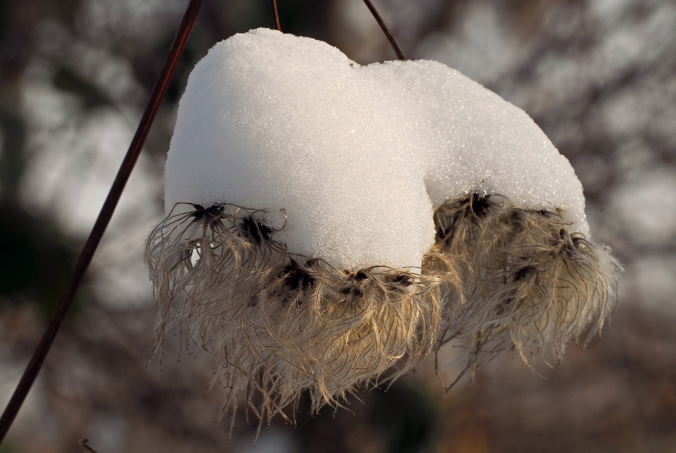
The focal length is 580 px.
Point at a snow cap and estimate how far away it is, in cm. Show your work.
Position in the image: (354, 147)
Opposite edges: (178, 123), (577, 180)
Apparent size = √((577 − 178)² + (180 − 123)²) = 403 px
Actual size ≈ 10.2 cm
Depth = focal length × actual size / apparent size = 580 × 10.2 / 403 = 14.7 cm
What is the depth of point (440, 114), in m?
0.176
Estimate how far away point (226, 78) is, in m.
0.145
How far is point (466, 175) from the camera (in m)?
0.177
